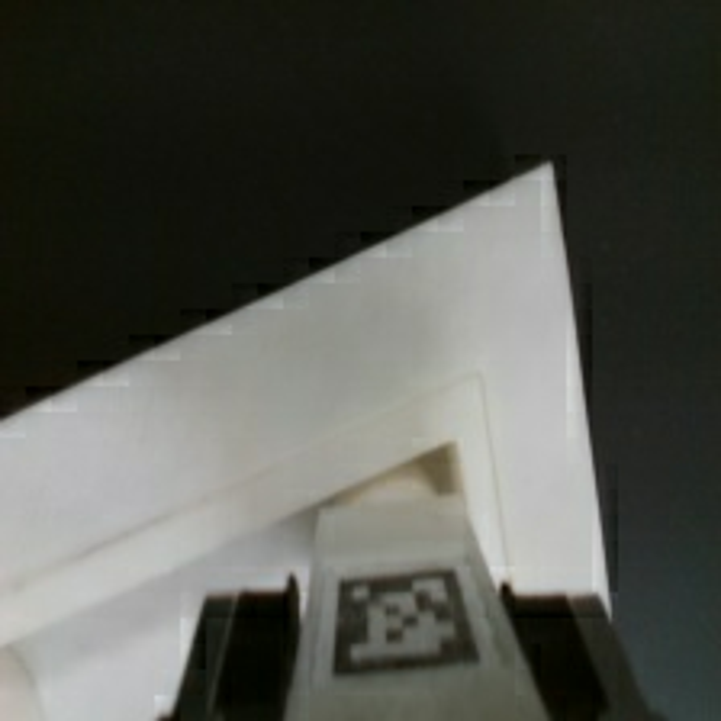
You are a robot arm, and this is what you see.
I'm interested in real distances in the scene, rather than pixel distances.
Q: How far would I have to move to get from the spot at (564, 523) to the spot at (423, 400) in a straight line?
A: 1.4 inches.
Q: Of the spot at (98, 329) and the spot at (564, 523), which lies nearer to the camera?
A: The spot at (564, 523).
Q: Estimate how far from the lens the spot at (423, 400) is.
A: 4.4 inches.
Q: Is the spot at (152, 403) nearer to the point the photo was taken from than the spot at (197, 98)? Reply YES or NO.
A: YES.
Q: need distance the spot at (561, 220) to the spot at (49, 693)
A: 6.2 inches.
